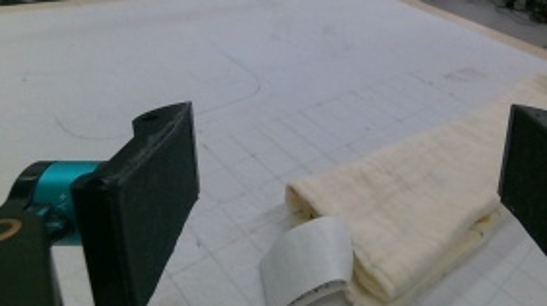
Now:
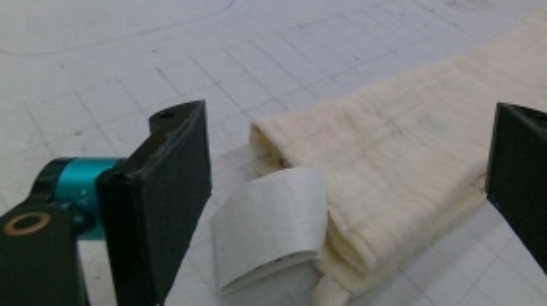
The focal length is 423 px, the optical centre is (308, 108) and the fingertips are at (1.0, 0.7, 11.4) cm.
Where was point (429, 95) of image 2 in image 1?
[431, 156]
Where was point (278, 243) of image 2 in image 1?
[315, 275]
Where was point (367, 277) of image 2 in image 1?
[389, 305]
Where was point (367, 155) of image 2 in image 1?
[382, 207]
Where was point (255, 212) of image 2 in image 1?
[295, 253]
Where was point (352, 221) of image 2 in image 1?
[373, 258]
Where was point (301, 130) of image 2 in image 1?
[327, 188]
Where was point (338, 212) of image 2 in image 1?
[361, 251]
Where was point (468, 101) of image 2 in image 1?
[464, 159]
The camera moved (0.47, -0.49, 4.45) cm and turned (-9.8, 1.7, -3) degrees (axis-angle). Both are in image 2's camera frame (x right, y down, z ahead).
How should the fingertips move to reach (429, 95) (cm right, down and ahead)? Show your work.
Match in image 1: (431, 156)
Lens distortion: small
Corrected for the turn = (431, 156) rotated by (9.8, -1.7, 3) degrees = (416, 89)
Disparity in x = 416 - 429 = -13 px
Pixels from centre = 416 - 308 = 108 px
Depth = (focal length × move right - pixels from centre × move ahead) / disparity = (423 × 0.47 - 108 × 4.45) / (-13) = (198.81 - 480.6) / (-13) = -281.79 / (-13) = 21.7 cm
Right of the camera = (x - centre x) × depth / focal length = (429 - 308) × 21.7 / 423 = 6.2 cm
Down from the camera = (y - centre y) × depth / focal length = (95 - 108) × 21.7 / 423 = -0.7 cm
Offset = (right, down, depth) - fingertips = (6.2, -0.7, 21.7) - (1.0, 0.7, 11.4) = (5.2, -1.4, 10.3) cm
If I closed now, would that point be between the fingertips? no
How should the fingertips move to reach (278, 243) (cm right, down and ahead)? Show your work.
Match in image 1: (315, 275)
Lens distortion: small
Corrected for the turn = (315, 275) rotated by (9.8, -1.7, 3) degrees = (296, 196)
Disparity in y = 196 - 243 = -47 px
Pixels from centre = 196 - 108 = 88 px
Depth = (focal length × move down - pixels from centre × move ahead) / disparity = (423 × (-0.49) - 88 × 4.45) / (-47) = (-207.27 - 391.6) / (-47) = -598.87 / (-47) = 12.7 cm
Right of the camera = (x - centre x) × depth / focal length = (278 - 308) × 12.7 / 423 = -0.9 cm
Down from the camera = (y - centre y) × depth / focal length = (243 - 108) × 12.7 / 423 = 4.1 cm
Offset = (right, down, depth) - fingertips = (-0.9, 4.1, 12.7) - (1.0, 0.7, 11.4) = (-1.9, 3.4, 1.3) cm
If I closed now, would that point be between the fingertips? no
